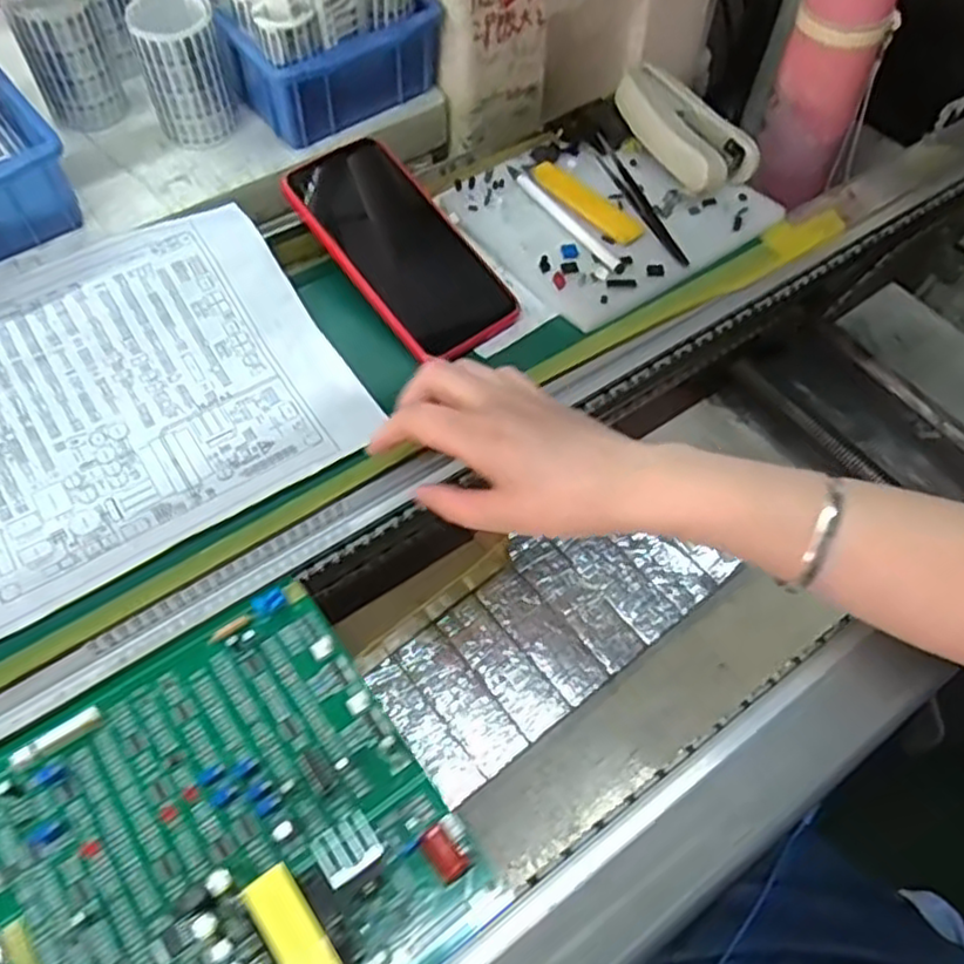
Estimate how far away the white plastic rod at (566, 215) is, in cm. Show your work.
Opposite edges: (511, 167), (621, 270)
Physical span ≈ 10.2 cm
Apparent span = √((621 - 511)² + (270 - 167)²) = 151 px
Focal length ≈ 780 px
Depth = focal length × physical span / apparent span = 780 × 10.2 / 151 = 52.7 cm
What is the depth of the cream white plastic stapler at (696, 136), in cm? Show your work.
Opposite edges: (620, 80), (747, 180)
Physical span ≈ 11.5 cm
Apparent span = √((747 - 620)² + (180 - 80)²) = 162 px
Depth = focal length × physical span / apparent span = 780 × 11.5 / 162 = 55.4 cm
